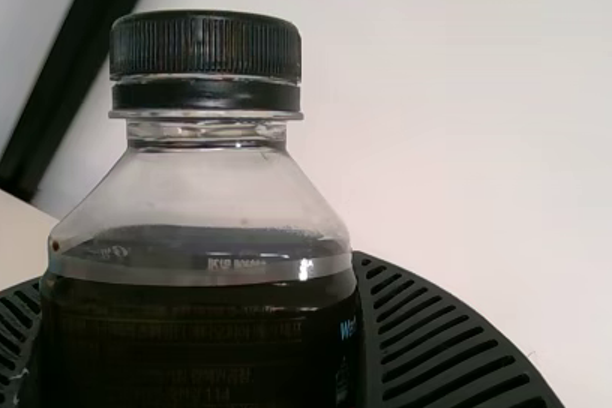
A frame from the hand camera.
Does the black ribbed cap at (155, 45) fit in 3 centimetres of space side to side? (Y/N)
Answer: Y
